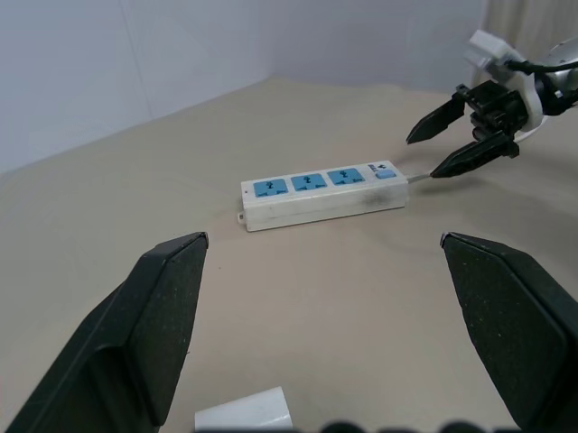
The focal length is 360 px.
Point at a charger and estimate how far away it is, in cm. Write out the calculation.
Pixel: (245, 419)
Edges: (203, 409), (288, 409)
Apparent span = 288 - 203 = 85 px
Actual span ~ 4.6 cm
Depth = focal length * actual span / apparent span = 360 * 4.6 / 85 = 19.5 cm
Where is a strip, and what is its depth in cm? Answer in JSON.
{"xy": [321, 191], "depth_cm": 36.7}
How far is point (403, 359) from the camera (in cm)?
22.8
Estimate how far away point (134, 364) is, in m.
0.060
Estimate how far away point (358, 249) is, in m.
0.327
